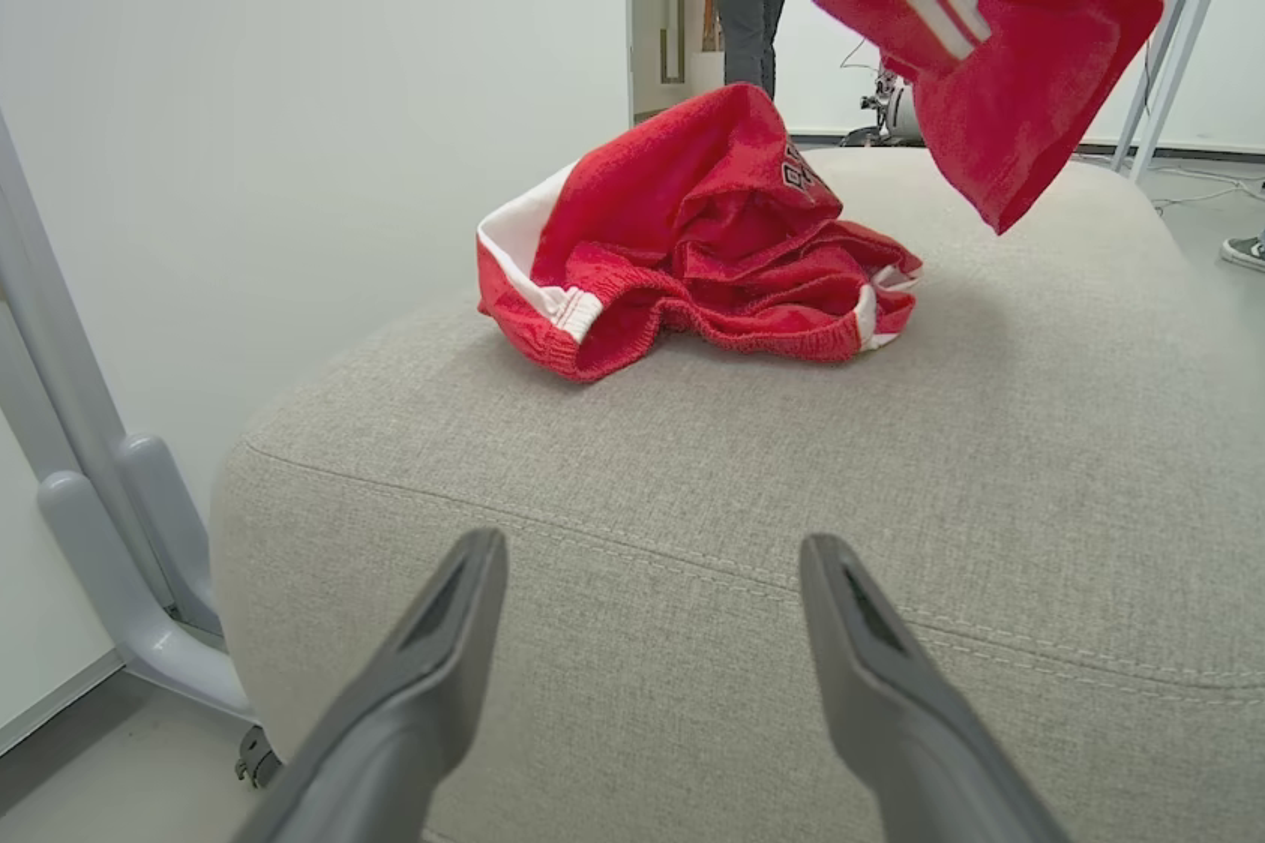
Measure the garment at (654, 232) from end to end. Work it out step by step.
True size: about 17.9 cm
Opposite edges: (477, 247), (838, 218)
Size in the image = sqrt((838 - 477)^2 + (247 - 218)^2) = 362 px
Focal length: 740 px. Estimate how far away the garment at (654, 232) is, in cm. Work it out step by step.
Distance from the camera = focal length * true size / size in the image = 740 * 17.9 / 362 = 36.6 cm
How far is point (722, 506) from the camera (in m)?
0.29
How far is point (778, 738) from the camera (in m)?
0.27
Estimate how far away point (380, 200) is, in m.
0.79
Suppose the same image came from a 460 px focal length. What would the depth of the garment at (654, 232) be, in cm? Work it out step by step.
Distance from the camera = focal length * true size / size in the image = 460 * 17.9 / 362 = 22.7 cm
